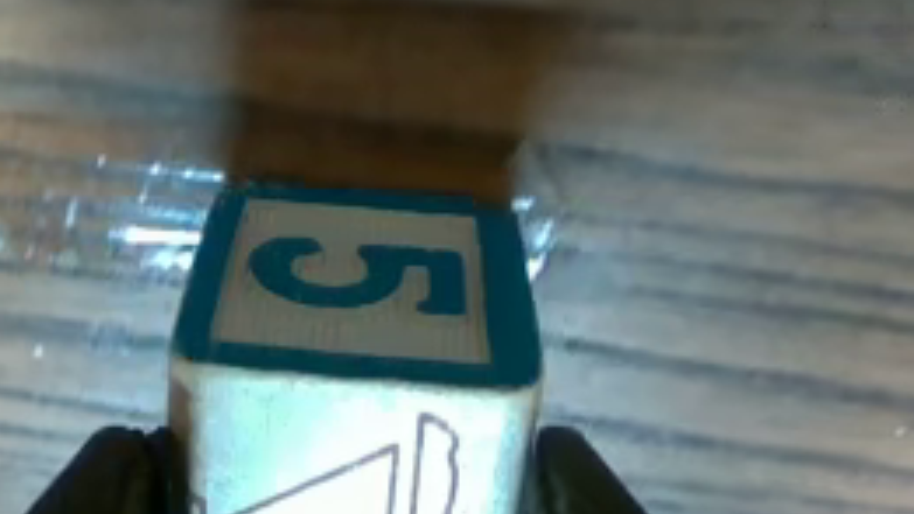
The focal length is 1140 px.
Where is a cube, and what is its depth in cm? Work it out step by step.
Pixel: (355, 340)
Endpoints: (171, 400), (530, 435)
Apparent size = √((530 − 171)² + (435 − 400)²) = 361 px
Physical size ≈ 2.8 cm
Distance from the camera = focal length × physical size ÷ apparent size = 1140 × 2.8 ÷ 361 = 8.8 cm
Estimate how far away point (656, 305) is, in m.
0.117
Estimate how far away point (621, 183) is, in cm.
11.2
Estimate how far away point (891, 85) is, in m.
0.105
